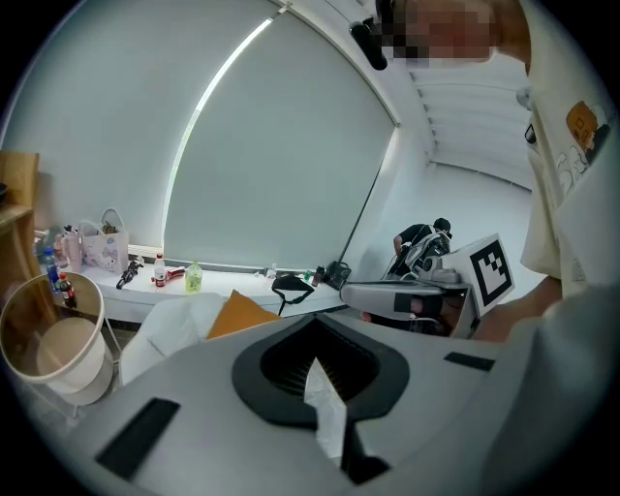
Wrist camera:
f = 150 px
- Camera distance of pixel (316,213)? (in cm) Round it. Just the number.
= 135
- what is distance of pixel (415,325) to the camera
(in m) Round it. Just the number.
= 0.14
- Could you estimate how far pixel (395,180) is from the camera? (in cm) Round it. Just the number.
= 152
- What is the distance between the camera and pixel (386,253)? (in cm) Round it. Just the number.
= 205
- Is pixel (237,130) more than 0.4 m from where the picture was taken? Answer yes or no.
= Yes
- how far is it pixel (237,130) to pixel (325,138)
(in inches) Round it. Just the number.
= 27
